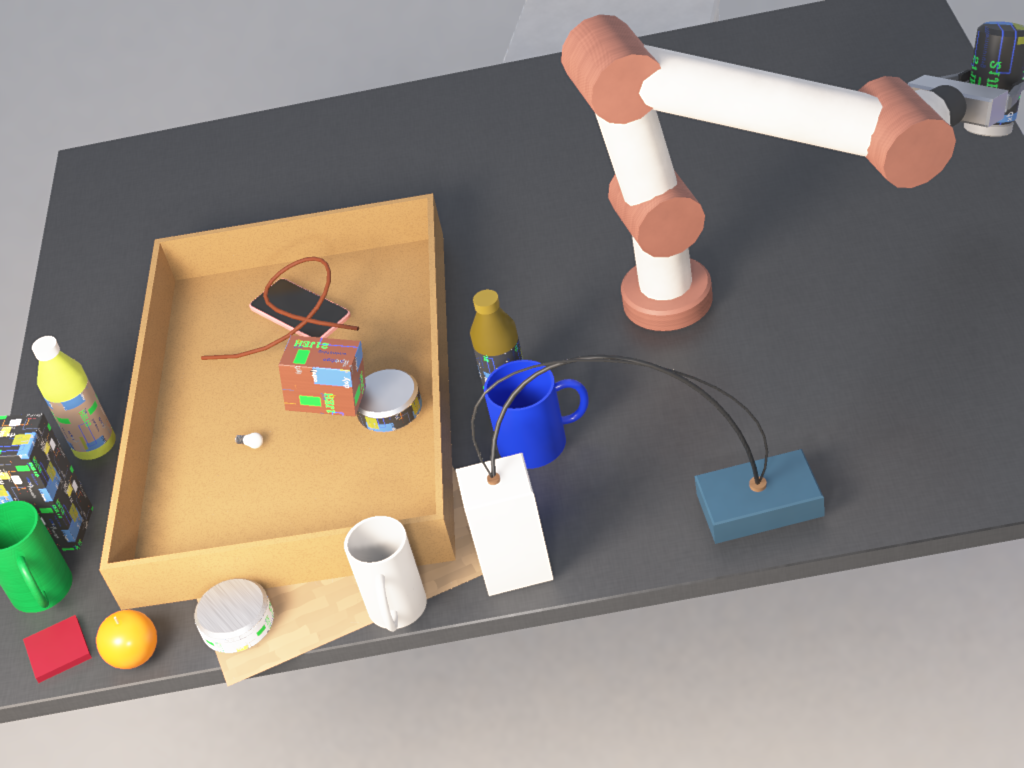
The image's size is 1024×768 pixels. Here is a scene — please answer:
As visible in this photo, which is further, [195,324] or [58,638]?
[195,324]

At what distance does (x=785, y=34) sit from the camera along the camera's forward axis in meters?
2.487

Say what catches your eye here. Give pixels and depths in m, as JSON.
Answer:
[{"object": "mug", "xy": [30, 560], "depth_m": 1.835}, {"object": "tile", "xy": [57, 648], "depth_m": 1.831}]

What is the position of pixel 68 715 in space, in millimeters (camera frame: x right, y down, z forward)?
(-825, 617, 2959)

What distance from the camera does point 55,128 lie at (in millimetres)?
4402

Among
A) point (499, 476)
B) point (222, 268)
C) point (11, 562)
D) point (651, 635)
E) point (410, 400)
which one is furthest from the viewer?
point (651, 635)

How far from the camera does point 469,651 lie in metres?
2.914

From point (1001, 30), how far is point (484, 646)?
1.468m

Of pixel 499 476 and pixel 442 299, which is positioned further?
pixel 442 299

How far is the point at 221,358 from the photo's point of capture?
2.142 m

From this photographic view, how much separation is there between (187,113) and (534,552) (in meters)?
2.898

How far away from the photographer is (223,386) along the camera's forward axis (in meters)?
2.113

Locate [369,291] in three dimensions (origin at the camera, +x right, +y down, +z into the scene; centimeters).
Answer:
(-19.7, -12.8, 220.3)

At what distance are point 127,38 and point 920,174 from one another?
3396 millimetres

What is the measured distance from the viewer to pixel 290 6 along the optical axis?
4.665 meters

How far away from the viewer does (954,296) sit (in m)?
2.015

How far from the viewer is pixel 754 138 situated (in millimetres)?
2312

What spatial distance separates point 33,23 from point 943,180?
11.349ft
